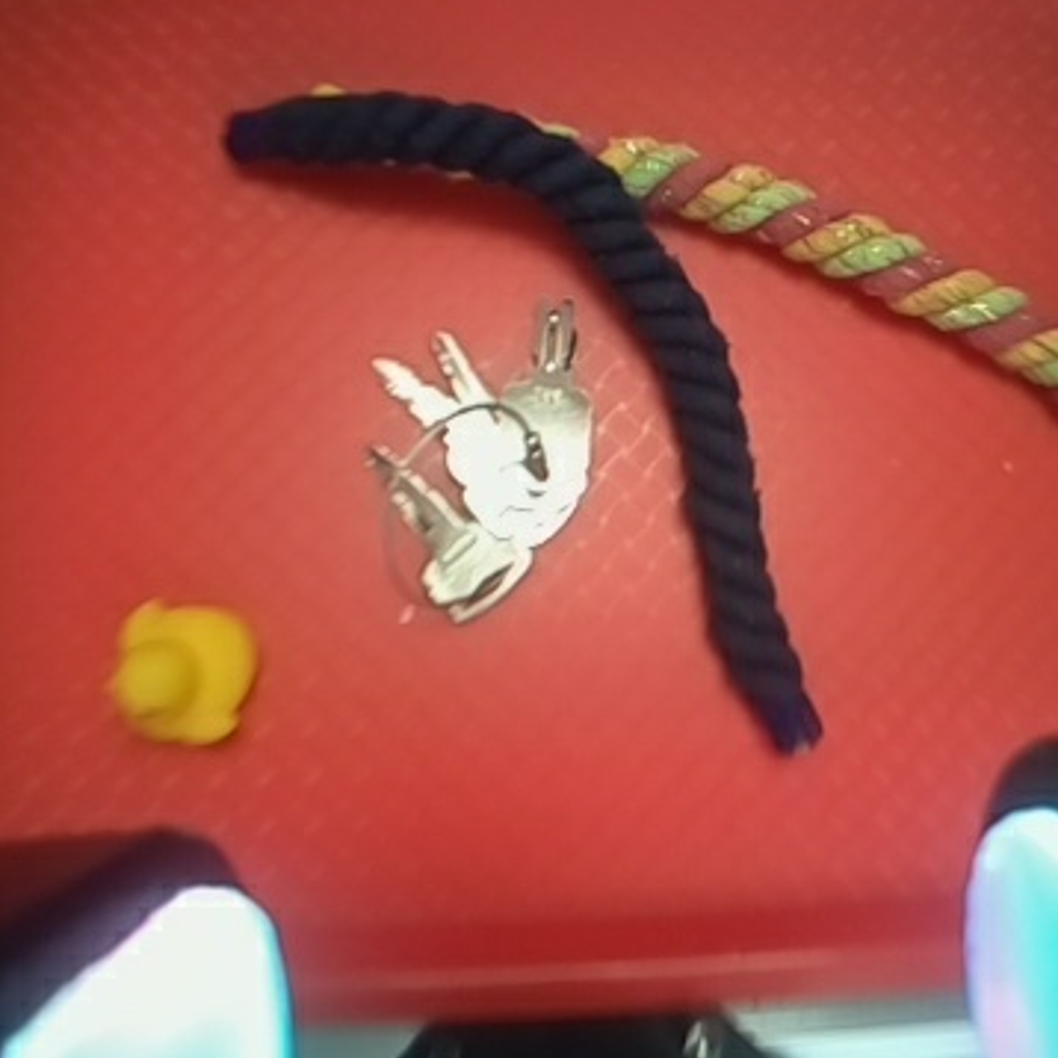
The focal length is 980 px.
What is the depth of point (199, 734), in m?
0.22
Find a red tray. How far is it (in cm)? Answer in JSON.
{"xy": [54, 382], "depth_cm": 23.6}
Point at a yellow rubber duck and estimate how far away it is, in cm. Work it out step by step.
Position in the image: (187, 660)
Endpoints: (118, 666), (253, 681)
Span in pixels = √((253 − 118)² + (681 − 666)²) = 136 px
Real span ≈ 2.9 cm
Distance from the camera = focal length × real span ÷ span in pixels = 980 × 2.9 ÷ 136 = 20.9 cm
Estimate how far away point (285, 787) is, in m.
0.23
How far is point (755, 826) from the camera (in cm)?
23.7
